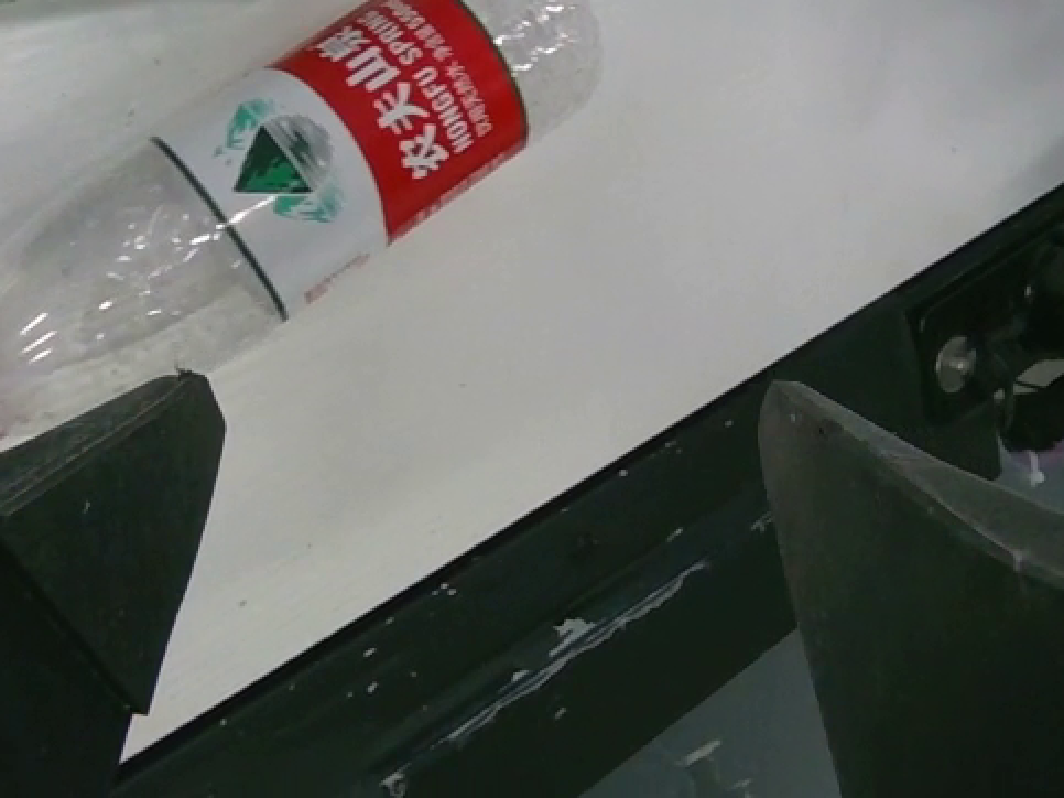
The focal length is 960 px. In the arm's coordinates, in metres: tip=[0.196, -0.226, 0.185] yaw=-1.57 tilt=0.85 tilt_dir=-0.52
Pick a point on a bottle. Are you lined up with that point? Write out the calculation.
Bottle: pixel (291, 173)
Spot straight below the gripper: (284, 282)
Offset right in the picture: about 0.003 m
Offset up in the picture: about 0.029 m
Picture right, in the arm's axes = (cos(yaw), sin(yaw)) = (cos(-1.57), sin(-1.57)) = (0.001, -1.000)
Picture up, in the arm's axes = (-sin(yaw), cos(yaw)) = (1.000, 0.001)
Move = offset right * picture right + offset up * picture up = 0.003 * (0.001, -1.000) + 0.029 * (1.000, 0.001) = (0.029, -0.003) m
New position = tip + move = (0.196, -0.226) + (0.029, -0.003) = (0.225, -0.229) m
Length of the move = sqrt(0.029^2 + (-0.003)^2) = 0.029 m
Lined up (within 0.02 m)? 0.029 >= 0.02, so no
